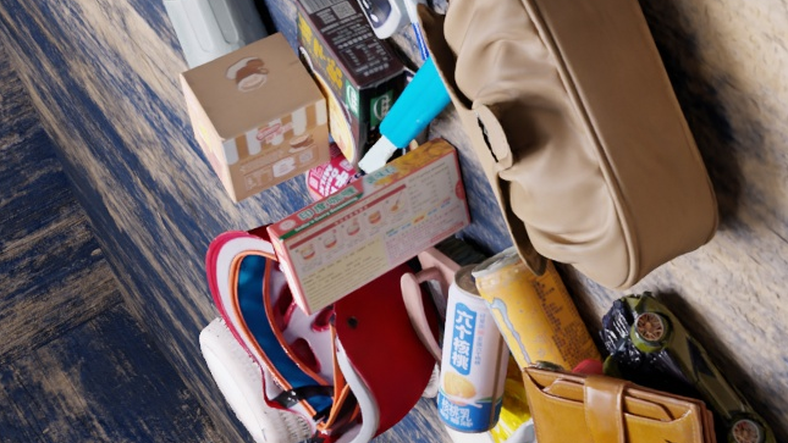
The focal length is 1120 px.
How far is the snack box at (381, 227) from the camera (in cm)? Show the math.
Edges: (284, 273), (462, 178)
Actual size ~ 15.6 cm
Apparent size = sqrt((462 - 284)**2 + (273 - 178)**2) = 202 px
Depth = focal length * actual size / apparent size = 1120 * 15.6 / 202 = 86.5 cm
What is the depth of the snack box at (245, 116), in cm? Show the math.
Edges: (227, 52), (285, 180)
Actual size ~ 11.6 cm
Apparent size = sqrt((285 - 227)**2 + (180 - 52)**2) = 141 px
Depth = focal length * actual size / apparent size = 1120 * 11.6 / 141 = 92.1 cm
